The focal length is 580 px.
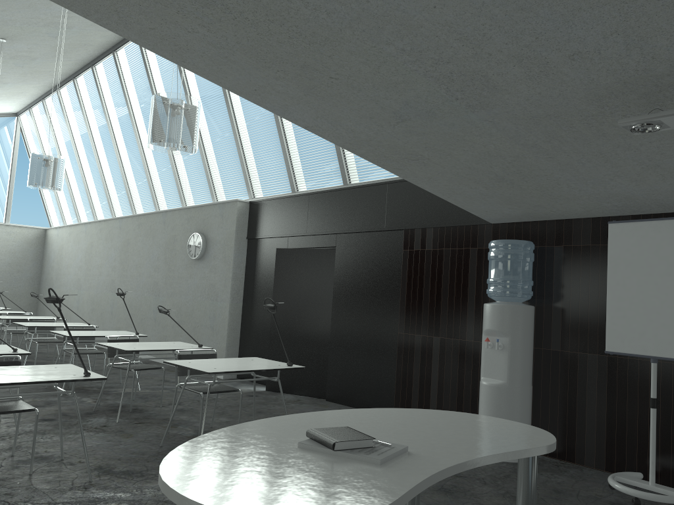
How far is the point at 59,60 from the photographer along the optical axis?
10.5 m

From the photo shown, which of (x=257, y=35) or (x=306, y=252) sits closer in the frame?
(x=257, y=35)

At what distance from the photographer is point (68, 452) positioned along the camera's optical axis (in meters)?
4.26

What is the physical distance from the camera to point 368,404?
252 inches

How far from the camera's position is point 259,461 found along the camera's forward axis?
173 centimetres

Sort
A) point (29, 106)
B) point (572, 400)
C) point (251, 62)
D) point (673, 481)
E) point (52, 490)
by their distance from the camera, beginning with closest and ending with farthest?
point (251, 62), point (52, 490), point (673, 481), point (572, 400), point (29, 106)

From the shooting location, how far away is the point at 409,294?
607cm

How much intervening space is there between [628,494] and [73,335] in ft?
17.9

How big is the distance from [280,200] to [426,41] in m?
5.35

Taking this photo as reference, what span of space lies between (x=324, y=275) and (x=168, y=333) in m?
3.56

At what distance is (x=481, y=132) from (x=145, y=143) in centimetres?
812

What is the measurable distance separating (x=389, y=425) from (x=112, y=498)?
2034 mm

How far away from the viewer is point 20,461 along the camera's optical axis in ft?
13.1

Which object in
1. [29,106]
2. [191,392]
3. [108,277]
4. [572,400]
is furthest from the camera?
[29,106]

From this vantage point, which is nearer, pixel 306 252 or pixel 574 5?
pixel 574 5

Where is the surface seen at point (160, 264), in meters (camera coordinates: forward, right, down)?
(9.83, -2.96, 0.19)

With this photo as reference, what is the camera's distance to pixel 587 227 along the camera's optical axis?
4774mm

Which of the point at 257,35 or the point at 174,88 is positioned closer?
the point at 257,35

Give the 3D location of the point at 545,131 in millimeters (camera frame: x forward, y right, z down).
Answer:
(3352, 1196, -697)

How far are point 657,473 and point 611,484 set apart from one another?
58 centimetres

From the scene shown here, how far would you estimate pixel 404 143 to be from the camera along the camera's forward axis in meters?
3.89

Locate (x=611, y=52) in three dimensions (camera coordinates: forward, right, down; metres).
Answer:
(2.52, 1.18, -0.86)

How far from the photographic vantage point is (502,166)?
13.1 feet
